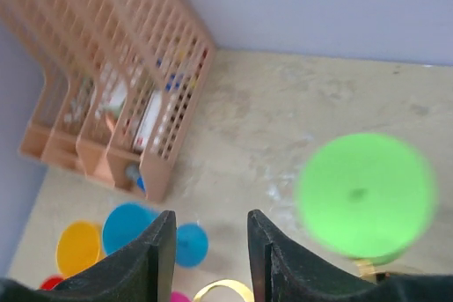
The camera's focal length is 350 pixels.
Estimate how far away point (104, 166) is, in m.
0.684
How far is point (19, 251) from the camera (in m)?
0.772
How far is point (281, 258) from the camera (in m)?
0.091
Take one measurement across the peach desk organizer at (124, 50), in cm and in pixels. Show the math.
Physical size ≈ 37.5 cm
Edges: (10, 30), (198, 97)
Apparent size = √((198 - 10)² + (97 - 30)²) = 200 px
